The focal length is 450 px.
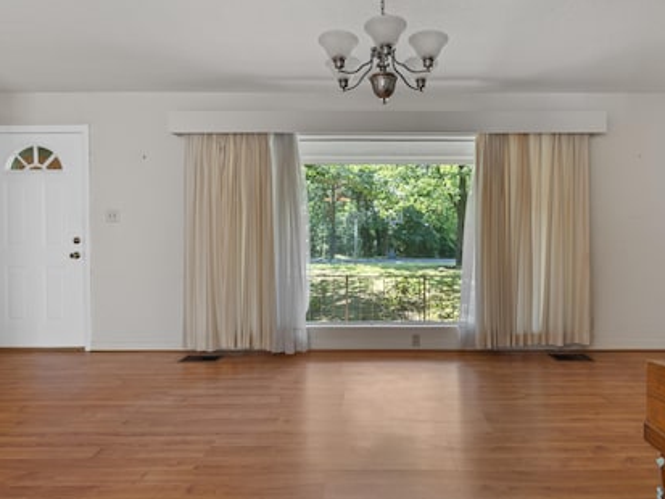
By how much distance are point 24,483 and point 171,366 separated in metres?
1.81

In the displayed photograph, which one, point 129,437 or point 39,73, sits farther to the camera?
point 39,73

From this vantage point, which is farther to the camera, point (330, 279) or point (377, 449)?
point (330, 279)

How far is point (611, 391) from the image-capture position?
9.84 ft

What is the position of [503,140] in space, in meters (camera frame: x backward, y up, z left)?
(-4.00, 1.03, -1.62)

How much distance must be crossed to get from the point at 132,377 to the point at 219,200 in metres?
1.65

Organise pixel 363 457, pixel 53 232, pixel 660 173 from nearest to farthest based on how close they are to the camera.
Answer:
1. pixel 363 457
2. pixel 660 173
3. pixel 53 232

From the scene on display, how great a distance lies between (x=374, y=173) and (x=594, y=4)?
2.42 metres

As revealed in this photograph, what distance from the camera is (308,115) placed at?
4.17m

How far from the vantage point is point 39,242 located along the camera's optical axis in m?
4.63

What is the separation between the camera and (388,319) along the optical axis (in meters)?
4.49

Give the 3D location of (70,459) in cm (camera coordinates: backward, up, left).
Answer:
(-245, -105, 129)

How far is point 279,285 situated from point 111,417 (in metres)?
1.74

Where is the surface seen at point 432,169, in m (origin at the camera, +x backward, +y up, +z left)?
(-4.36, 0.80, -1.02)

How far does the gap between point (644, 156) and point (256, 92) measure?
12.3ft

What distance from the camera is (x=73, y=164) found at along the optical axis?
15.0ft

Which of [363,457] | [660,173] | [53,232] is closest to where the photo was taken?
[363,457]

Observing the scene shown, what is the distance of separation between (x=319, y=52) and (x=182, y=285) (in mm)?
2527

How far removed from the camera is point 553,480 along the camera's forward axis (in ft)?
6.46

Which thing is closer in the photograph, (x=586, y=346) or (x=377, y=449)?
(x=377, y=449)

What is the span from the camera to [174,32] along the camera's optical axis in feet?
10.1

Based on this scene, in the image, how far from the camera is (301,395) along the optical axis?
3.22m

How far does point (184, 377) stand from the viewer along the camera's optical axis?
373 centimetres
